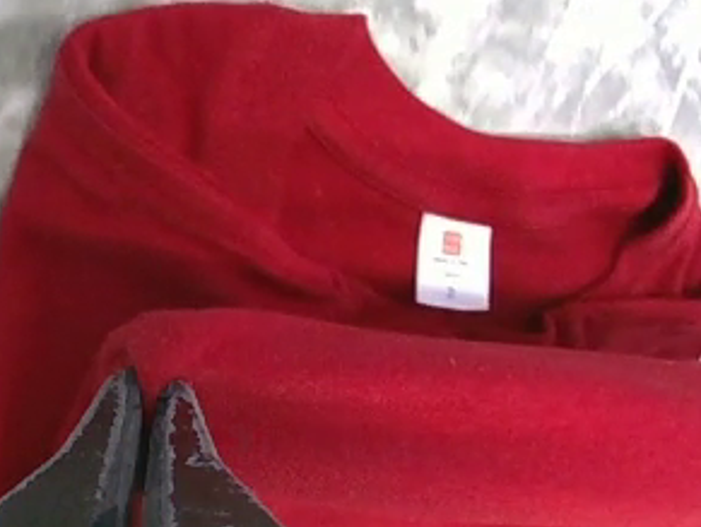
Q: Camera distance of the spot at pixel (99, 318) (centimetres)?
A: 21.0
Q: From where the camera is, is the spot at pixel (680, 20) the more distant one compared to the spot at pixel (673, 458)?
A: yes
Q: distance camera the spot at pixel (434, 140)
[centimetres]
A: 26.3
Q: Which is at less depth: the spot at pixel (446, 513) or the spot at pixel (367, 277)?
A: spot at pixel (446, 513)
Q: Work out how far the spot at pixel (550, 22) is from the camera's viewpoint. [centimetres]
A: 28.1
